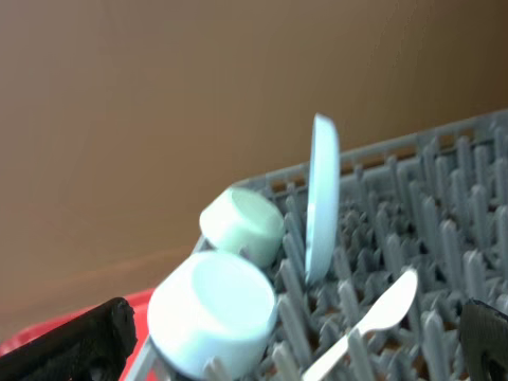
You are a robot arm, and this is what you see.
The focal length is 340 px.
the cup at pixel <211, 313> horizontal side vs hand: left
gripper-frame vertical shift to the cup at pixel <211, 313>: 133 millimeters down
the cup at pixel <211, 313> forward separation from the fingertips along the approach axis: 136 millimeters
